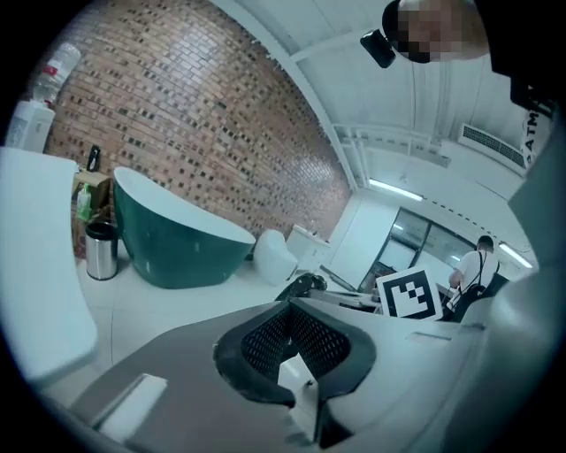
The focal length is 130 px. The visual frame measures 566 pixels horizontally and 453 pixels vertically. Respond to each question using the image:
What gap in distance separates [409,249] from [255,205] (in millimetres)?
3603

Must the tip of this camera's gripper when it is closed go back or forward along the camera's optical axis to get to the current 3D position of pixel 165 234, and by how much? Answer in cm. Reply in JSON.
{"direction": "forward", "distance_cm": 45.3}

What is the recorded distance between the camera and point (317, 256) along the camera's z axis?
96.51 inches

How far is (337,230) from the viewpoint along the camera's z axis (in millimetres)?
3482

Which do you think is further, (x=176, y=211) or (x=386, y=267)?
(x=386, y=267)

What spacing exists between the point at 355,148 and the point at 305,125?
1074 mm

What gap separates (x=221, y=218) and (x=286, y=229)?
112.8 centimetres

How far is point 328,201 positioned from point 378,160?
130.9 centimetres

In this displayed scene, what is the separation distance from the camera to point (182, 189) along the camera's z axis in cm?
102.7

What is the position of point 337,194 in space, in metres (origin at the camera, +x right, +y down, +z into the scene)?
(1.200, -0.767, 2.893)

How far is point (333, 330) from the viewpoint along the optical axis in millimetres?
64

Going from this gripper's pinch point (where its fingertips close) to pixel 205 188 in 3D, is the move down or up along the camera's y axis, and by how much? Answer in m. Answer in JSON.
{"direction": "up", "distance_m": 0.433}

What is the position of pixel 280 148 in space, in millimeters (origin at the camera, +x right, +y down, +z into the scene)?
(-50, -978, 1500)

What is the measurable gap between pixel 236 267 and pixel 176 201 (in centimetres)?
80.6

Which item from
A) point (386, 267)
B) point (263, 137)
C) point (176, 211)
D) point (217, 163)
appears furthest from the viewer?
point (386, 267)

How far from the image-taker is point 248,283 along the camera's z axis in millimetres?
1400

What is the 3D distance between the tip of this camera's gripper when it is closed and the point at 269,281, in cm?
162.9

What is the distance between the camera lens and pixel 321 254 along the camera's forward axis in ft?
8.296

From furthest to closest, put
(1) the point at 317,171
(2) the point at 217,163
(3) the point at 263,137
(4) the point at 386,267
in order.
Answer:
(4) the point at 386,267 → (1) the point at 317,171 → (3) the point at 263,137 → (2) the point at 217,163

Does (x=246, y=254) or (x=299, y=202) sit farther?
(x=299, y=202)

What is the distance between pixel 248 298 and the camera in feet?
3.829

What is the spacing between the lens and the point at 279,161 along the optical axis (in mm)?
1579

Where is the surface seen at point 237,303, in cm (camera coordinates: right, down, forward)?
(-41.0, 66.1, 103.0)

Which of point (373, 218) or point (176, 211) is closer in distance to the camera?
point (176, 211)

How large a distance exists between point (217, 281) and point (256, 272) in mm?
666

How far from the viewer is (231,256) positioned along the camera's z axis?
1017 mm

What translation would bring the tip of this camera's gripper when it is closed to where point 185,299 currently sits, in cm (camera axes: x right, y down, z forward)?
(-72.7, 46.6, 65.4)
